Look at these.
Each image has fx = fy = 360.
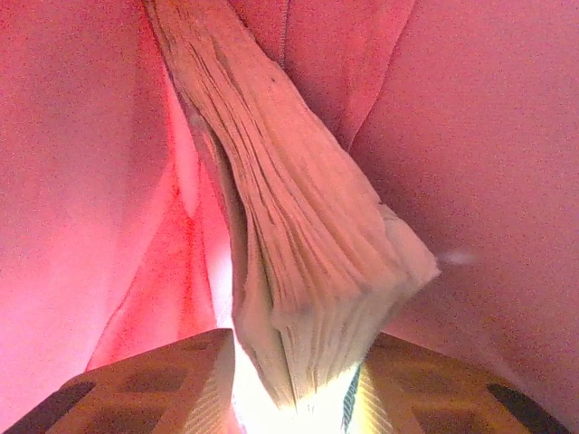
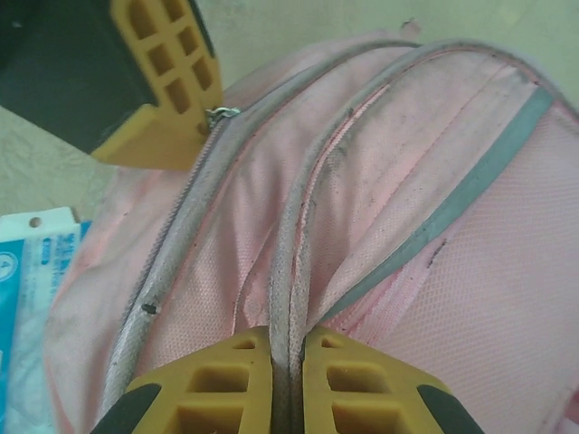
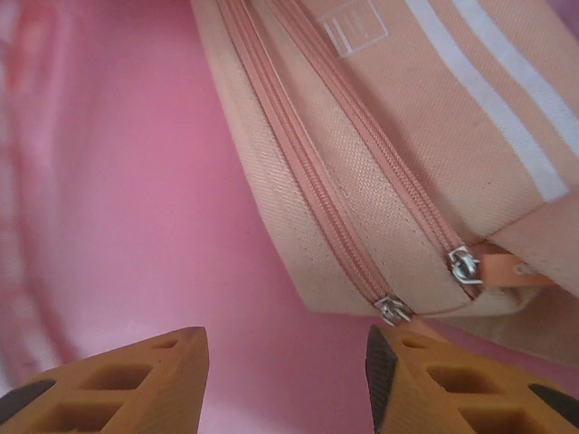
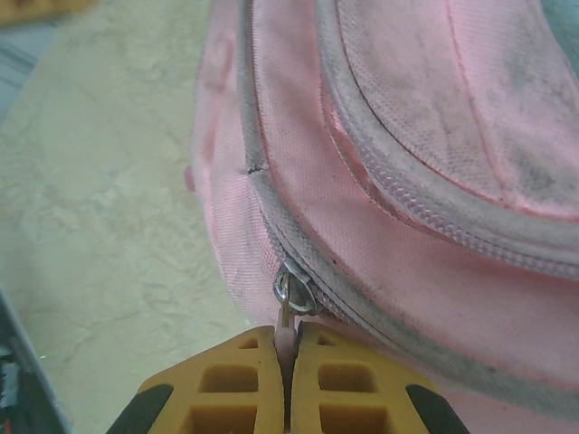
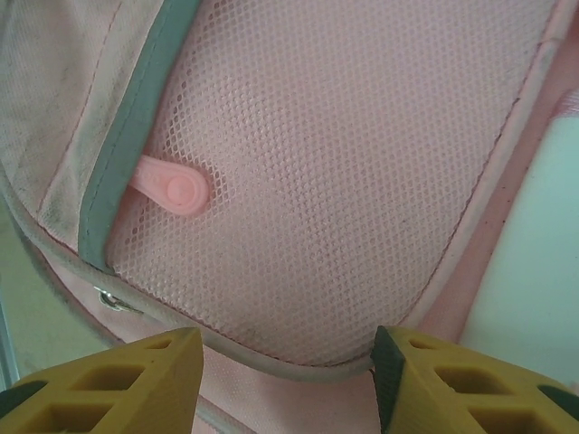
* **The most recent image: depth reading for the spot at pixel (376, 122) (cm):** 9.5
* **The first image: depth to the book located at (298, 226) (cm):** 7.1
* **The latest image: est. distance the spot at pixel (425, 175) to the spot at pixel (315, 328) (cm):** 5.2
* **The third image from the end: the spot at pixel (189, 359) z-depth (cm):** 7.9
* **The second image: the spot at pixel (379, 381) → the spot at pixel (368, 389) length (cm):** 0.6
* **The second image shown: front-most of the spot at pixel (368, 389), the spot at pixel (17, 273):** spot at pixel (368, 389)
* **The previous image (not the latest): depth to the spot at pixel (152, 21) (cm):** 33.7
